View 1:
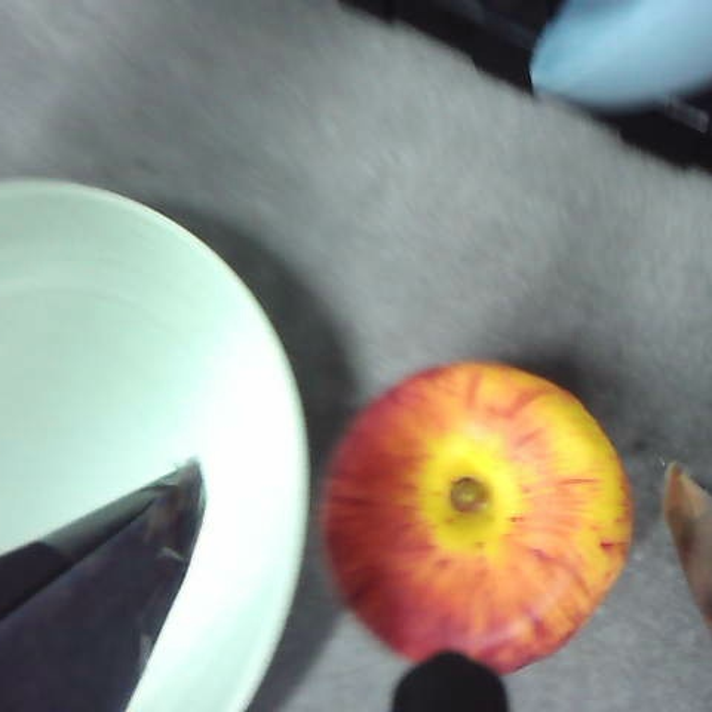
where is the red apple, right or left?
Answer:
right
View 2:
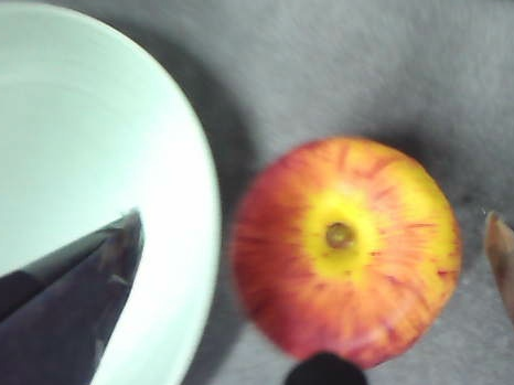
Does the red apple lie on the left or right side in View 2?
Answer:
right
